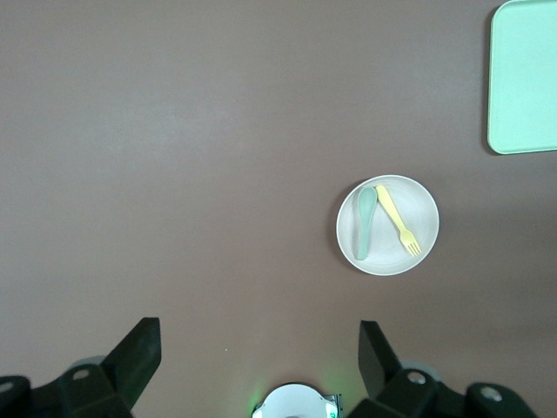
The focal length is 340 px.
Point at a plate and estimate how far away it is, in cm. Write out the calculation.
Pixel: (389, 259)
Edge pixels: (337, 225), (438, 225)
Apparent span = 438 - 337 = 101 px
Real span ~ 19.7 cm
Distance from the camera = focal length * real span / apparent span = 340 * 19.7 / 101 = 66.3 cm
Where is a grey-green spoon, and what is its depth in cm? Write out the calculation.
Pixel: (368, 195)
Edge pixels: (366, 257), (367, 187)
Apparent span = sqrt((367 - 366)**2 + (257 - 187)**2) = 70 px
Real span ~ 13.9 cm
Distance from the camera = focal length * real span / apparent span = 340 * 13.9 / 70 = 67.5 cm
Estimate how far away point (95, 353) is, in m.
0.72
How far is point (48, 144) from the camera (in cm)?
63.9
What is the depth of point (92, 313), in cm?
70.3
